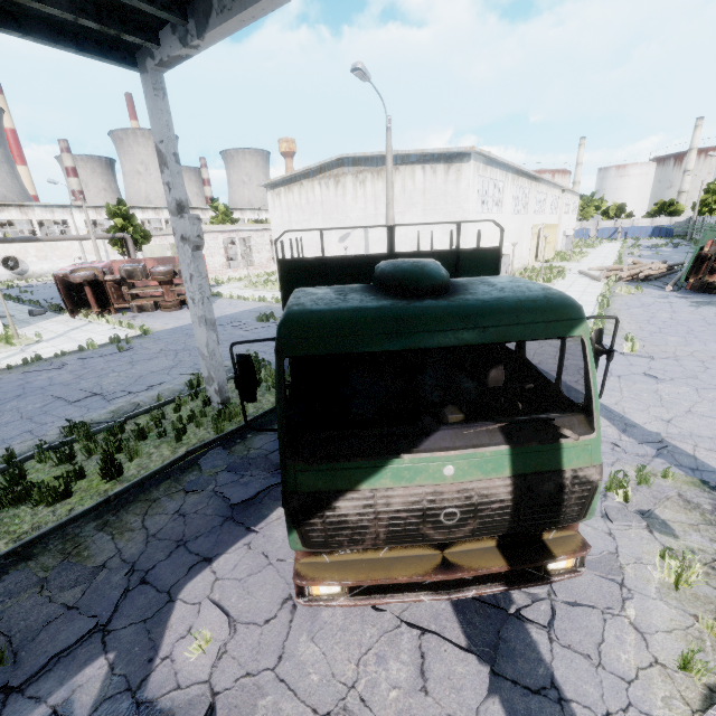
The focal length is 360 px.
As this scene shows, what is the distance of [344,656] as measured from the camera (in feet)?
12.7

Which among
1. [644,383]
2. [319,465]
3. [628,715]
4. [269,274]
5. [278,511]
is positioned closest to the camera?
[319,465]

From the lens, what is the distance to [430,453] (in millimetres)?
3088

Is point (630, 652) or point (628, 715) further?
point (630, 652)

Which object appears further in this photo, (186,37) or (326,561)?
(186,37)

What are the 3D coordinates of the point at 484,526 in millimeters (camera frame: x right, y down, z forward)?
(1146, 1520, 3232)

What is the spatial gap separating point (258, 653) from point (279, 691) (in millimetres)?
462

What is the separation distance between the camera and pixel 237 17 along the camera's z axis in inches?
223

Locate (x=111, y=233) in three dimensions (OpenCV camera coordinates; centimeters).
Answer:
(-2978, -1506, 4322)

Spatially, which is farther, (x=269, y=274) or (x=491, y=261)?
(x=269, y=274)

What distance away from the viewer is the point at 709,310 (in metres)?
16.7

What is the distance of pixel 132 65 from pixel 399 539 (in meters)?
10.0

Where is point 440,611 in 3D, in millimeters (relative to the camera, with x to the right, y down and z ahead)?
(976, 3008, 4250)

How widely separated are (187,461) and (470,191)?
19572 mm

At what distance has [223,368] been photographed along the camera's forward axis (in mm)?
9484

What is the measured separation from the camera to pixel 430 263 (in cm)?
363

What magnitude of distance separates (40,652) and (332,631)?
3.30 meters

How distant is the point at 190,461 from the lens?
24.4ft

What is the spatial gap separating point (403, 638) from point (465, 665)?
67cm

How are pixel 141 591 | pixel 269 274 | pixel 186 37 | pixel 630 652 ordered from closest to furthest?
1. pixel 630 652
2. pixel 141 591
3. pixel 186 37
4. pixel 269 274

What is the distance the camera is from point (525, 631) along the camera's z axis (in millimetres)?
4031

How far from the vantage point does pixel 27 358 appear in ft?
46.1

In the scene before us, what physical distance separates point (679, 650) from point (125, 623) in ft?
20.5
